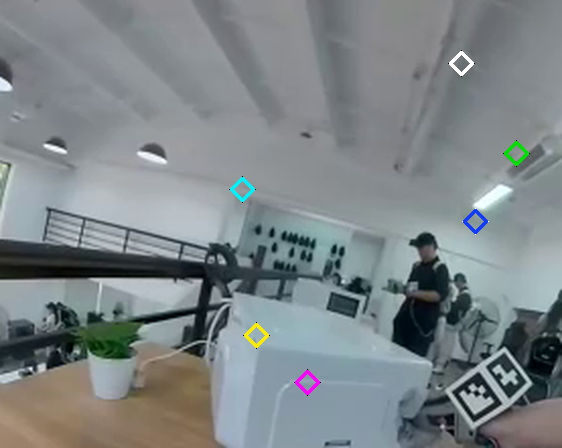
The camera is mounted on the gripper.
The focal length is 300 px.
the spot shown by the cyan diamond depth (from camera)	6.16m.
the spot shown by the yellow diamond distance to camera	0.44m.
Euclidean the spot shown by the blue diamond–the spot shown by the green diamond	1.69m.
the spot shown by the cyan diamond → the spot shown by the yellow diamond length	5.82m.
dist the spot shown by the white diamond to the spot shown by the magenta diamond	3.55m.
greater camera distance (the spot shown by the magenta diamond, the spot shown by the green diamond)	The spot shown by the green diamond.
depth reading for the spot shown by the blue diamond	4.81m.
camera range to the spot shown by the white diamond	2.80m.
